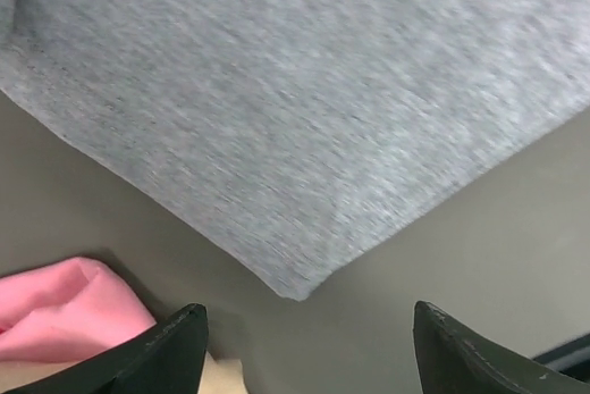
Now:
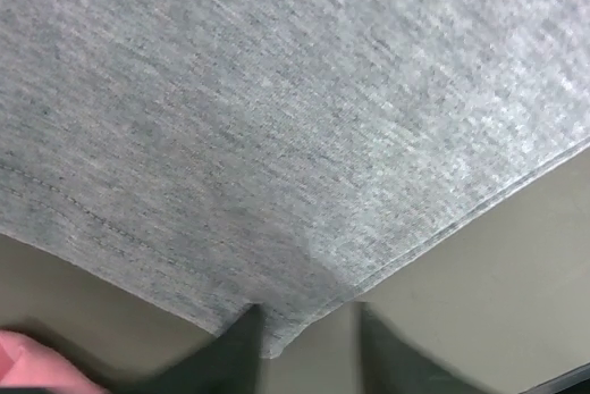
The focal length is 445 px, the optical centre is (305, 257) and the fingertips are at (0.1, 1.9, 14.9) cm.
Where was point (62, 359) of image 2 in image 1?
[127, 287]
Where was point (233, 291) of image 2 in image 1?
[272, 233]
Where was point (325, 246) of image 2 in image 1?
[350, 197]
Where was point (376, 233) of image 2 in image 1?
[393, 187]
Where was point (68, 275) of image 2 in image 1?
[143, 207]
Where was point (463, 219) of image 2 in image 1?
[465, 179]
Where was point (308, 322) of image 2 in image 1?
[333, 269]
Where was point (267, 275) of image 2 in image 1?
[301, 220]
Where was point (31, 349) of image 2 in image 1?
[103, 275]
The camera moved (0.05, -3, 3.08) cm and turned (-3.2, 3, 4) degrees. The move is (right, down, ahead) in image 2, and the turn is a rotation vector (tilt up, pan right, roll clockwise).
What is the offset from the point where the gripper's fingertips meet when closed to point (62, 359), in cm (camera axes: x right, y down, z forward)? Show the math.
Match in image 1: (127, 287)
Lens distortion: small
Without the rotation = (127, 287) rotated by (3.2, -3, -4) degrees = (102, 276)
Disparity in y = 276 − 359 = -83 px
Pixels from centre = 276 − 257 = 19 px
Depth = (focal length × move down − pixels from centre × move ahead) / disparity = (445 × (-3) − 19 × 3.08) / (-83) = (-1335 − 58.52) / (-83) = -1393.52 / (-83) = 16.8 cm
Right of the camera = (x − centre x) × depth / focal length = (62 − 305) × 16.8 / 445 = -9.2 cm
Down from the camera = (y − centre y) × depth / focal length = (359 − 257) × 16.8 / 445 = 3.9 cm
Offset = (right, down, depth) − fingertips = (-9.2, 3.9, 16.8) − (0.1, 1.9, 14.9) = (-9.3, 2.0, 1.9) cm
Between the fingers? no
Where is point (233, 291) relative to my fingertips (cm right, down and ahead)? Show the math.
Match in image 1: (272, 233)
Lens distortion: small
Without the rotation = (272, 233) rotated by (3.2, -3, -4) degrees = (246, 211)
Disparity in y = 211 − 291 = -80 px
Pixels from centre = 211 − 257 = -46 px
Depth = (focal length × move down − pixels from centre × move ahead) / disparity = (445 × (-3) − (-46) × 3.08) / (-80) = (-1335 − (-141.68)) / (-80) = -1193.32 / (-80) = 14.9 cm
Right of the camera = (x − centre x) × depth / focal length = (233 − 305) × 14.9 / 445 = -2.4 cm
Down from the camera = (y − centre y) × depth / focal length = (291 − 257) × 14.9 / 445 = 1.1 cm
Offset = (right, down, depth) − fingertips = (-2.4, 1.1, 14.9) − (0.1, 1.9, 14.9) = (-2.5, -0.8, 0.0) cm
Between the fingers? maybe
